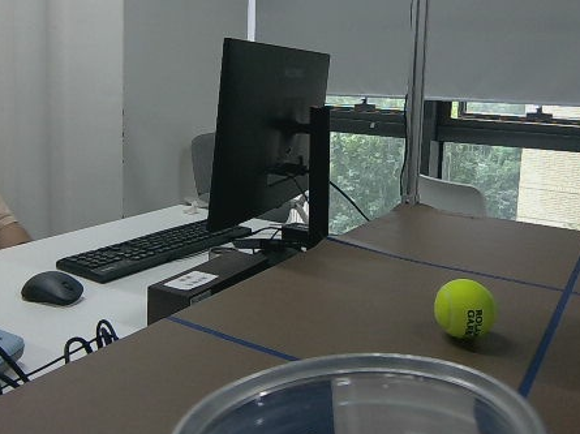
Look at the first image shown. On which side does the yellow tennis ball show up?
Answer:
Right
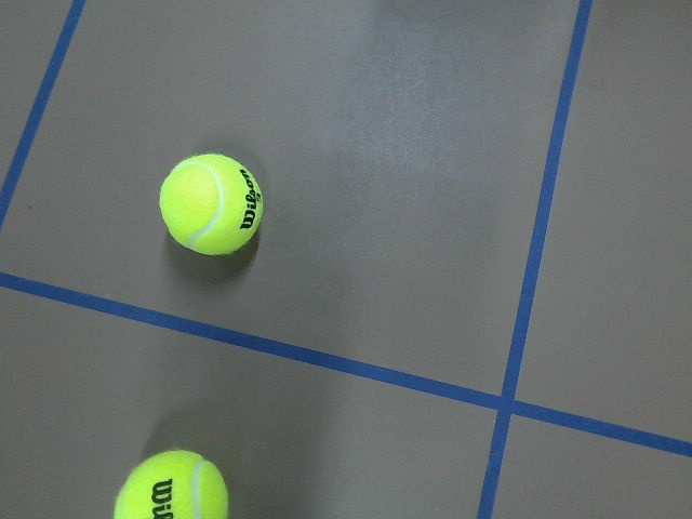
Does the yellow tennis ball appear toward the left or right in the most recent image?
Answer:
Left
